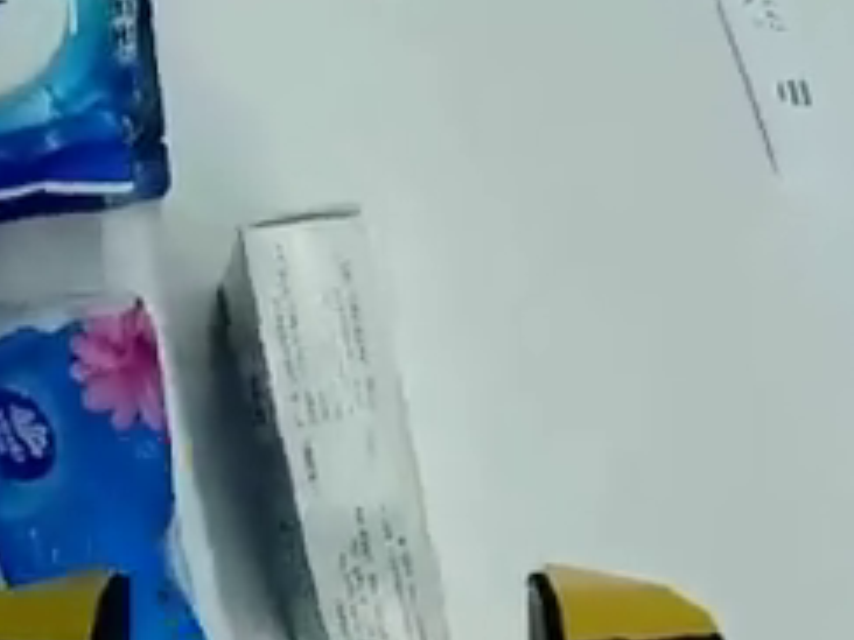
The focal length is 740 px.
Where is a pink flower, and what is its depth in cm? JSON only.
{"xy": [120, 365], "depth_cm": 16.8}
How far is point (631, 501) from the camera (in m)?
0.231
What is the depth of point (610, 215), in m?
0.252
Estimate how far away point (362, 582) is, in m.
0.143
